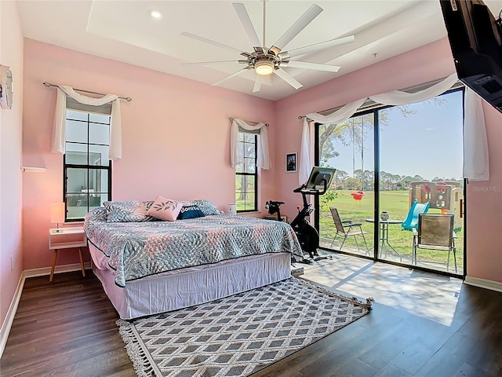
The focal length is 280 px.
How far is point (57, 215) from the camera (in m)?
3.586
